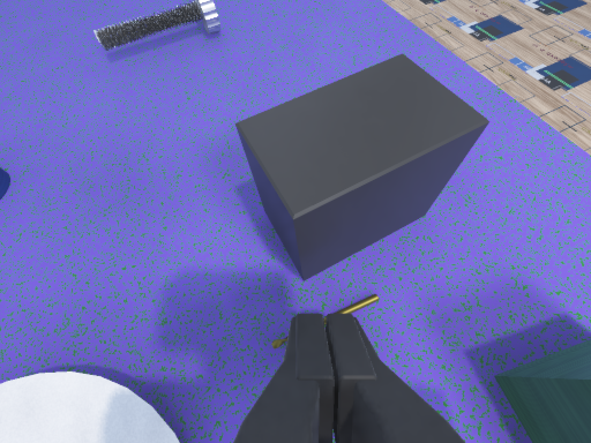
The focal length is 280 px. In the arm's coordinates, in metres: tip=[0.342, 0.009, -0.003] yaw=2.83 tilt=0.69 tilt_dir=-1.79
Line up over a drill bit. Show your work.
Drill bit: at (345, 309)
Where the gripper would land if lowered vertically: (322, 349)
Error right in the image ≈ 0.012 m
Error up in the image ≈ 0.016 m
Image right, in the arm's axes = (cos(yaw), sin(yaw)) = (cos(2.83), sin(2.83)) = (-0.952, 0.307)
Image up, in the arm's axes = (-sin(yaw), cos(yaw)) = (-0.307, -0.952)
Move = error right × image right + error up × image up = 0.012 × (-0.952, 0.307) + 0.016 × (-0.307, -0.952) = (-0.016, -0.012) m
New position = tip + move = (0.342, 0.009) + (-0.016, -0.012) = (0.326, -0.003) m
Distance to move = √((-0.016)² + (-0.012)²) = 0.02000 m
Already lined up (within 0.02 m)? 0.02000 ≥ 0.02, so no
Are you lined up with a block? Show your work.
Block: at (357, 159)
Where the gripper would land if lowered vertically: (322, 349)
Error right in the image ≈ 0.014 m
Error up in the image ≈ 0.053 m
Image right, in the arm's axes = (cos(yaw), sin(yaw)) = (cos(2.83), sin(2.83)) = (-0.952, 0.307)
Image up, in the arm's axes = (-sin(yaw), cos(yaw)) = (-0.307, -0.952)
Move = error right × image right + error up × image up = 0.014 × (-0.952, 0.307) + 0.053 × (-0.307, -0.952) = (-0.030, -0.046) m
New position = tip + move = (0.342, 0.009) + (-0.030, -0.046) = (0.312, -0.037) m
Distance to move = √((-0.030)² + (-0.046)²) = 0.055 m
Lined up (within 0.02 m)? 0.055 ≥ 0.02, so no
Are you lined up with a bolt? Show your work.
Bolt: at (158, 23)
Where the gripper would land if lowered vertically: (322, 349)
Error right in the image ≈ -0.128 m
Error up in the image ≈ 0.252 m
Image right, in the arm's axes = (cos(yaw), sin(yaw)) = (cos(2.83), sin(2.83)) = (-0.952, 0.307)
Image up, in the arm's axes = (-sin(yaw), cos(yaw)) = (-0.307, -0.952)
Move = error right × image right + error up × image up = -0.128 × (-0.952, 0.307) + 0.252 × (-0.307, -0.952) = (0.044, -0.279) m
New position = tip + move = (0.342, 0.009) + (0.044, -0.279) = (0.386, -0.270) m
Distance to move = √(0.044² + (-0.279)²) = 0.282 m
Lined up (within 0.02 m)? 0.282 ≥ 0.02, so no
